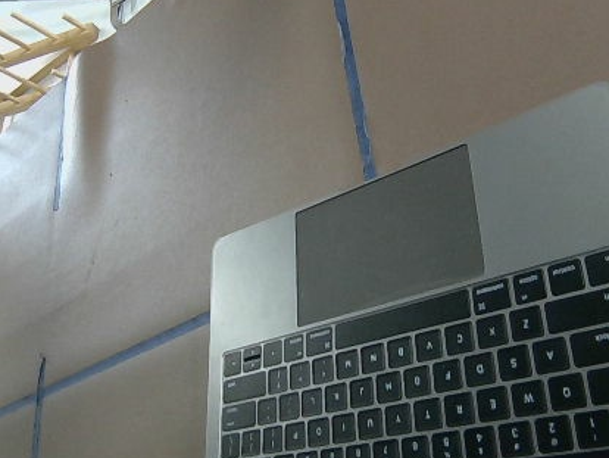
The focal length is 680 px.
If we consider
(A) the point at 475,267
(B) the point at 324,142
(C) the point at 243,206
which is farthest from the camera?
(C) the point at 243,206

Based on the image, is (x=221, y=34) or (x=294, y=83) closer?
(x=294, y=83)

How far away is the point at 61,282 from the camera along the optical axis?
0.688 metres

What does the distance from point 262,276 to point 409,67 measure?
0.591 ft

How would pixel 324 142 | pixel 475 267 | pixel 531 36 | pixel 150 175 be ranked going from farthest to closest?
pixel 150 175 > pixel 324 142 > pixel 531 36 > pixel 475 267

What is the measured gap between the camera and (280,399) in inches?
17.39

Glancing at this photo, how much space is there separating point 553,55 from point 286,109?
0.708ft

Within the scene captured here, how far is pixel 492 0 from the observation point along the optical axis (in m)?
0.451

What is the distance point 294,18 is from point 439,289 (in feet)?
0.969

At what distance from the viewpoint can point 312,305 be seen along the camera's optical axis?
45.2 centimetres

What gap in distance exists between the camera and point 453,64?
1.487 feet

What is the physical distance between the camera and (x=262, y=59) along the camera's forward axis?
1.938 feet

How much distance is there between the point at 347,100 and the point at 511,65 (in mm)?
127

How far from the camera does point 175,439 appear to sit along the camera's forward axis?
504 mm

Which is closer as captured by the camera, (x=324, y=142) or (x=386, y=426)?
(x=386, y=426)

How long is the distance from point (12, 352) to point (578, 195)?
0.583m

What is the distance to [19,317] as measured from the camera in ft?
2.355

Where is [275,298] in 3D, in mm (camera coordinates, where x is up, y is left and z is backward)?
(-49, 20, -476)

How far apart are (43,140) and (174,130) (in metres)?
0.260

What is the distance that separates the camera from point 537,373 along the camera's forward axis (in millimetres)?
340

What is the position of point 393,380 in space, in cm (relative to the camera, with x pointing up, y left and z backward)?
(-8.8, -5.2, -39.2)

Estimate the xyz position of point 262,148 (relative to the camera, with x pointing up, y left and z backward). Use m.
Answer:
(0.065, 0.034, -0.551)

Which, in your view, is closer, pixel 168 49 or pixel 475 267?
pixel 475 267
